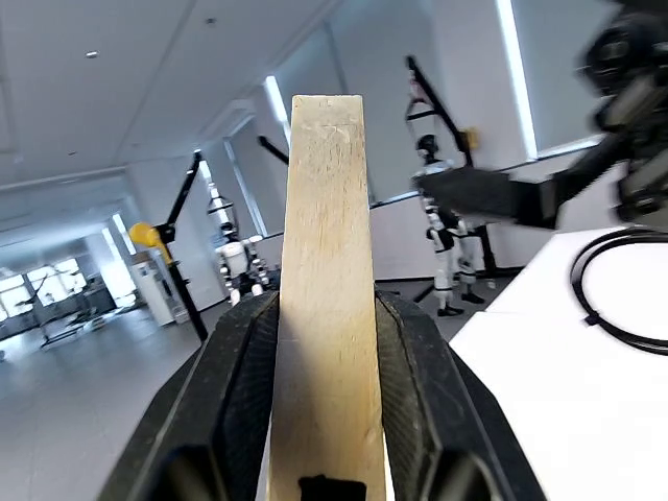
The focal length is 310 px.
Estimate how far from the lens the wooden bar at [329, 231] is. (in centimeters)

The wooden bar at [329, 231] lies at roughly 9.7 centimeters from the camera.

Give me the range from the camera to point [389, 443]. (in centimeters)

The range from the camera to point [389, 443] is 7.1 centimeters.

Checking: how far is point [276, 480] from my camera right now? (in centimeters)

In this image, the depth of point [276, 480] is roughly 7.1 centimeters.

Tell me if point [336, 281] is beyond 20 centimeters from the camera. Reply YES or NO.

NO.

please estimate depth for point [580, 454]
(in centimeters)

Point [580, 454] lies at roughly 40.5 centimeters from the camera.

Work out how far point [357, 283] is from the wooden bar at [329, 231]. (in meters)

The wooden bar at [329, 231] lies at a distance from point [357, 283] of about 0.019 meters.

